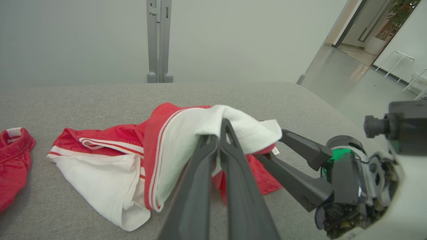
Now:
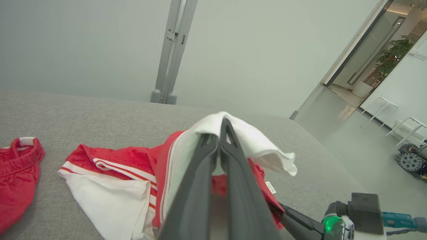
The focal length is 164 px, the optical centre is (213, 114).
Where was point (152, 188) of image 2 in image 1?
[141, 159]
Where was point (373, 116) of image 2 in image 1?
[388, 73]
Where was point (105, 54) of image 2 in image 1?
[90, 42]
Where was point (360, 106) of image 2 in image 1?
[373, 63]
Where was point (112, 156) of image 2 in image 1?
[100, 135]
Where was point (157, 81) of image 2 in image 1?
[150, 64]
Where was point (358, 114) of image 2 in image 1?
[372, 72]
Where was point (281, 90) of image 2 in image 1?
[283, 55]
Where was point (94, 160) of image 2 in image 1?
[80, 139]
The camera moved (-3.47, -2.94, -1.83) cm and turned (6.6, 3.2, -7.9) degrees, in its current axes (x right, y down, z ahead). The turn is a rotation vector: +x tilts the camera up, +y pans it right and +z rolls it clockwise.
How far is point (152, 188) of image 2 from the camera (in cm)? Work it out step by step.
Same point in image 1: (141, 159)
Lens distortion: small
With the camera's turn undone = (141, 159) rotated by (-6.6, -3.2, 7.9) degrees = (120, 170)
Shift in x = 120 - 152 = -32 px
Pixels from centre = 120 - 213 = -93 px
Depth = (focal length * move right - pixels from centre * move ahead) / shift = (164 * (-3.47) - (-93) * (-1.83)) / (-32) = (-569.08 - 170.19) / (-32) = -739.27 / (-32) = 23.1 cm
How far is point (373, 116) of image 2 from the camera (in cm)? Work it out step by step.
Same point in image 1: (388, 73)
Lens distortion: too large to triangulate
Estimated depth ~ 288.2 cm
